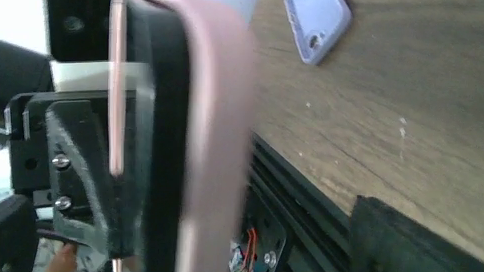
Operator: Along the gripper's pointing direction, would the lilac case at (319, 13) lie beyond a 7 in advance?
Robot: Yes
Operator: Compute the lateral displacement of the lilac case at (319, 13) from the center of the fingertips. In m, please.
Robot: 0.15 m right
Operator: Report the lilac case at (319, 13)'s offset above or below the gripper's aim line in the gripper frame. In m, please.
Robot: 0.05 m down
